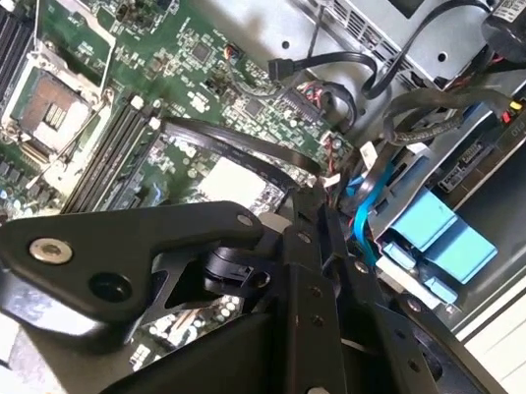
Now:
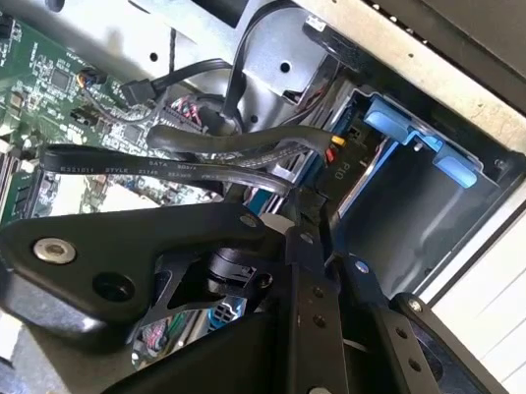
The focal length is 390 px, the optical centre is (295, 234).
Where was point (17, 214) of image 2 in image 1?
[129, 167]
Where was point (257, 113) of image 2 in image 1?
[366, 107]
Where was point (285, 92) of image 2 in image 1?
[436, 78]
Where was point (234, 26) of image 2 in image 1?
[408, 17]
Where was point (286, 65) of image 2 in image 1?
[443, 55]
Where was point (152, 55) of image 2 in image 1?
[285, 43]
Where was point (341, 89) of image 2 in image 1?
[493, 79]
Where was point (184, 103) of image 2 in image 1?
[309, 87]
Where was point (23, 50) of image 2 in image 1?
[175, 22]
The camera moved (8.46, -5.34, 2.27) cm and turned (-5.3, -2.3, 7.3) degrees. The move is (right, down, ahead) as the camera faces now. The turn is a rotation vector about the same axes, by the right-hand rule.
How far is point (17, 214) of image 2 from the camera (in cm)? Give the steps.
Same point in image 1: (129, 167)
Lens distortion: small
Corrected for the turn = (129, 167) rotated by (5.3, 2.3, -7.3) degrees = (135, 152)
Shift in x = 135 - 17 = 118 px
Pixels from centre = 135 - 295 = -160 px
Depth = (focal length * move right - pixels from centre * move ahead) / shift = (390 * 8.46 - (-160) * 2.27) / 118 = (3299.4 - (-363.2)) / 118 = 3662.6 / 118 = 31.0 cm
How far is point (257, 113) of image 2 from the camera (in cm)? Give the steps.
Same point in image 1: (366, 107)
Lens distortion: small
Corrected for the turn = (366, 107) rotated by (5.3, 2.3, -7.3) degrees = (365, 55)
Shift in x = 365 - 257 = 108 px
Pixels from centre = 365 - 295 = 70 px
Depth = (focal length * move right - pixels from centre * move ahead) / shift = (390 * 8.46 - 70 * 2.27) / 108 = (3299.4 - 158.9) / 108 = 3140.5 / 108 = 29.1 cm
